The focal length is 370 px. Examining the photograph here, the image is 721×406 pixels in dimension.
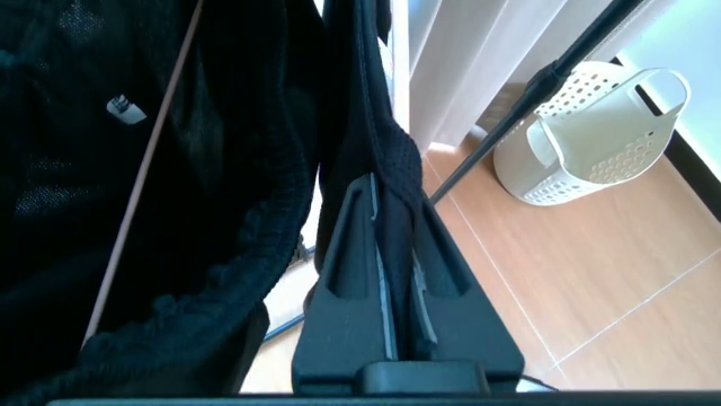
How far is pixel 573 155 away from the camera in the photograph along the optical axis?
123.2 cm

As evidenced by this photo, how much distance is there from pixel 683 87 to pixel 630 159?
21.6cm

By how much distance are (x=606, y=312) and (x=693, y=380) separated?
0.296 metres

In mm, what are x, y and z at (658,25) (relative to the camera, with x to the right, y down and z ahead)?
(954, -562, 1148)

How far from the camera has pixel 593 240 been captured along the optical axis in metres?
1.226

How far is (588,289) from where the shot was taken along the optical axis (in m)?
1.177

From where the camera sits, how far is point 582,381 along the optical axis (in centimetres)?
109.1

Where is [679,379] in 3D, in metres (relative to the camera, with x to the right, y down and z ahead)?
(0.979, 0.536, 1.101)

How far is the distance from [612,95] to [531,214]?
43.5cm

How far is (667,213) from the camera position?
1.264 m

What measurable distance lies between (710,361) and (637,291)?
10.67 inches

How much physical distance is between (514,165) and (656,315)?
67.1cm

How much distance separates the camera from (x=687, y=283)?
119.0cm

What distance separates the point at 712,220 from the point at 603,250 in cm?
42.4

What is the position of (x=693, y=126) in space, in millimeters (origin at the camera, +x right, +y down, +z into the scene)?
(1117, -253, 1204)

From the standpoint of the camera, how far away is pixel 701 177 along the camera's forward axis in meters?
1.246

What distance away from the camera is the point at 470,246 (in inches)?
47.41

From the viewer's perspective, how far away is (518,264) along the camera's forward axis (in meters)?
1.193
